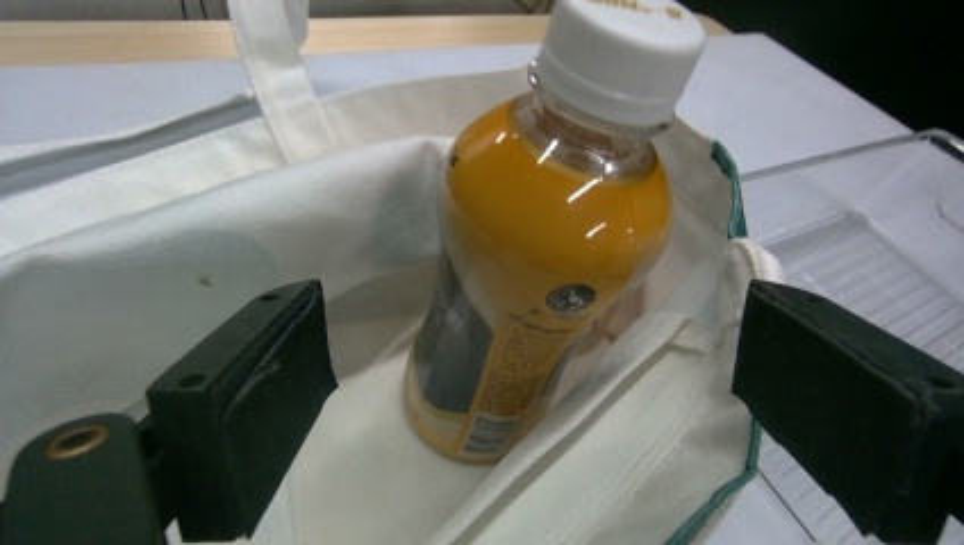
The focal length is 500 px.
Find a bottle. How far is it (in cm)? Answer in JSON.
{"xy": [558, 198], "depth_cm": 10.3}
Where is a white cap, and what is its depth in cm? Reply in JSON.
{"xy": [615, 62], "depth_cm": 8.7}
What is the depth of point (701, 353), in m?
0.15
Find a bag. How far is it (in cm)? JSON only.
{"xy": [285, 198], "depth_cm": 15.0}
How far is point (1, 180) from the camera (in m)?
0.23
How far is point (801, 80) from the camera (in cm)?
56.0
